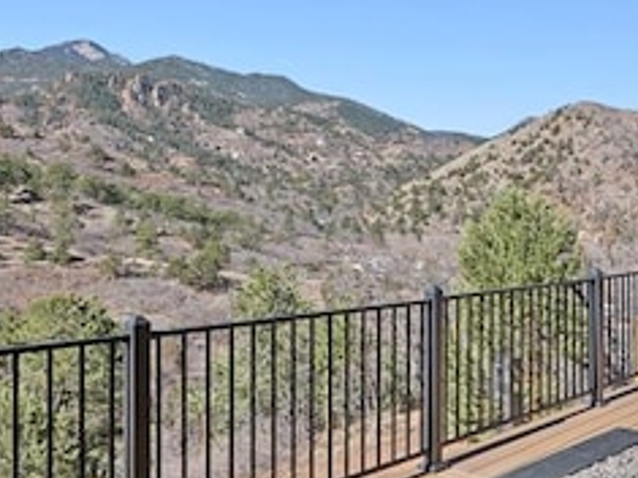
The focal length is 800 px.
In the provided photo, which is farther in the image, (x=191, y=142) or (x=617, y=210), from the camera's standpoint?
(x=191, y=142)

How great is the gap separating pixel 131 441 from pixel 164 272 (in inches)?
636

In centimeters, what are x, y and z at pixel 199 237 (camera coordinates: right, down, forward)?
(-302, -6, 2104)

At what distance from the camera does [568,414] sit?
527 cm

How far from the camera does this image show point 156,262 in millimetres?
19525

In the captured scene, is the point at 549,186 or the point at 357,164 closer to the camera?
the point at 549,186

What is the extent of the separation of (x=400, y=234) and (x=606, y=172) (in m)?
8.03

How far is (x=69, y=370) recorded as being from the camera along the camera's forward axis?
9304 mm

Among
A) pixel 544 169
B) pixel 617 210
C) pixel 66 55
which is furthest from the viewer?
pixel 66 55

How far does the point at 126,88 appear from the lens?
3124 cm

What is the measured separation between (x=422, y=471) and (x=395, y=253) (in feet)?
58.4

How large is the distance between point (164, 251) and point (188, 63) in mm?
17327

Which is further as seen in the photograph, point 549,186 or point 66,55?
point 66,55

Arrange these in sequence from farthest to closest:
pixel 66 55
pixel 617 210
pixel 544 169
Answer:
pixel 66 55
pixel 544 169
pixel 617 210

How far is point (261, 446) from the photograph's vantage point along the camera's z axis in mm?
11256

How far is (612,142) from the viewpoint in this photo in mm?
28414

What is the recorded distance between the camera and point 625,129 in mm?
28904

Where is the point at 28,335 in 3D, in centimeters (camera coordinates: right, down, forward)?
(-407, 135, 1172)

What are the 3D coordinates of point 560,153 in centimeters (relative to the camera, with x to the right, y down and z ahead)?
(898, -318, 2904)

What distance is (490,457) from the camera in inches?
174

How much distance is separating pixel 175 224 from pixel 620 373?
1664cm

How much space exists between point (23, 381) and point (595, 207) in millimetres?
19717

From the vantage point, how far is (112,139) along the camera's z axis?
27527mm
